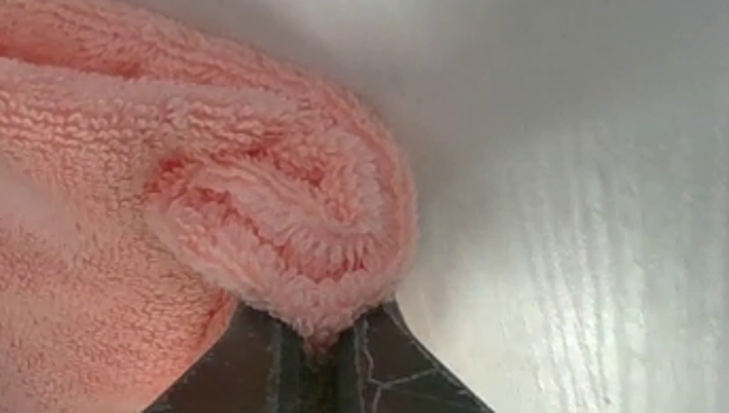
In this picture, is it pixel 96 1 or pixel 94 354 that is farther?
pixel 94 354

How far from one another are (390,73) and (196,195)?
0.033 metres

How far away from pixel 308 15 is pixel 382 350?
0.052 metres

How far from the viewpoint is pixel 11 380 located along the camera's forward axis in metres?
0.177

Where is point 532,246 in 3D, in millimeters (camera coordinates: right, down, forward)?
(26, 6, 145)

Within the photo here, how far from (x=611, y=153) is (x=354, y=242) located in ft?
0.123

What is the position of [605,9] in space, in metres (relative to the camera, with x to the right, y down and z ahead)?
(0.029, -0.024, 0.113)

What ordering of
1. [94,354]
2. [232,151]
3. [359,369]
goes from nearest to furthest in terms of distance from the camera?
[359,369], [232,151], [94,354]

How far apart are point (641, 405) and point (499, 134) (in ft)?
0.203

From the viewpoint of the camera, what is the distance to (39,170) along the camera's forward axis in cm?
13.6

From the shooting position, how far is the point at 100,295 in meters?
0.154

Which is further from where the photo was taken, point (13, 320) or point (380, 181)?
point (13, 320)

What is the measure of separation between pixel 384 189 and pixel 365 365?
36 mm

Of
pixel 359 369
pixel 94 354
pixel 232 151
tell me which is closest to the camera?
pixel 359 369

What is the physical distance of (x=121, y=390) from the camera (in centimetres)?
16.7

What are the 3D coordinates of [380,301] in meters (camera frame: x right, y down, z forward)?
(0.002, 0.012, 0.122)

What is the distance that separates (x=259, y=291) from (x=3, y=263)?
6.3 cm

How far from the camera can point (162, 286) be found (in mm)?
148

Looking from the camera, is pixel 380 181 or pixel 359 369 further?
pixel 380 181

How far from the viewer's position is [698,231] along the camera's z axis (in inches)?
5.17

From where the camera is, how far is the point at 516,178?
0.137m

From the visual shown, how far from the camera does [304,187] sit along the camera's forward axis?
0.126 m

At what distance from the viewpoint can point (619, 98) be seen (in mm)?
121
